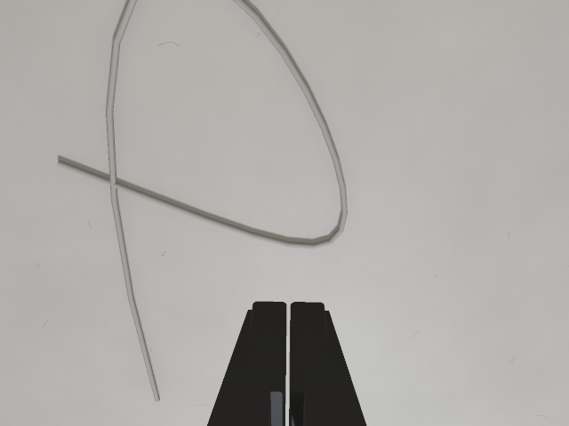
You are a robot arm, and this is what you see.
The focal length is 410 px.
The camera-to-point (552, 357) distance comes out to 9.6 inches.
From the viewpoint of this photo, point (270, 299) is 9.2 inches away.
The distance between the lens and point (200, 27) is 6.9 inches.
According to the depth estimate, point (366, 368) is 9.9 inches from the camera.
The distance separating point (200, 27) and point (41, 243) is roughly 5.7 inches.
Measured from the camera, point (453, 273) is 8.8 inches away.
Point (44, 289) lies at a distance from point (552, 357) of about 11.9 inches.
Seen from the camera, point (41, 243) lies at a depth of 8.7 inches.
